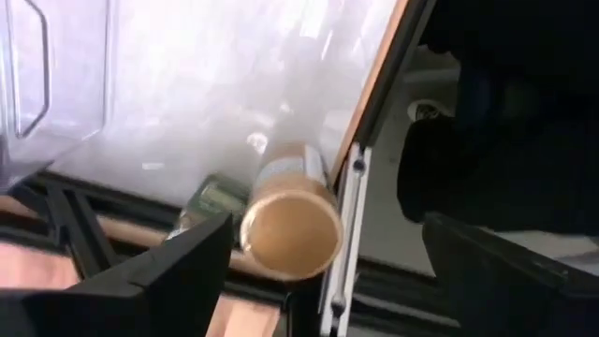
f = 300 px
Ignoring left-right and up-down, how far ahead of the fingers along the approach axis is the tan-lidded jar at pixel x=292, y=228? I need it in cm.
4.7cm more.
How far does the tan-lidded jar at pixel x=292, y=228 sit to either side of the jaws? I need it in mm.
15mm left, roughly.
